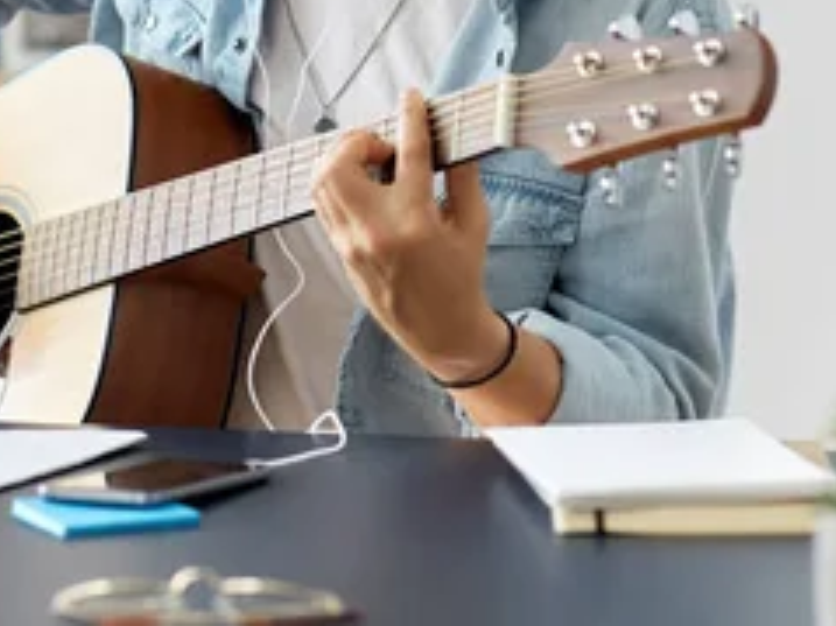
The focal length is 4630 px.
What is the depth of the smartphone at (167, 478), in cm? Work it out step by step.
Edges: (39, 490), (267, 471)
Physical span parallel to the image plane ≈ 12.0 cm
Apparent span = √((267 - 39)² + (490 - 471)²) = 229 px
Depth = focal length · physical span / apparent span = 4630 · 12.0 / 229 = 242.6 cm
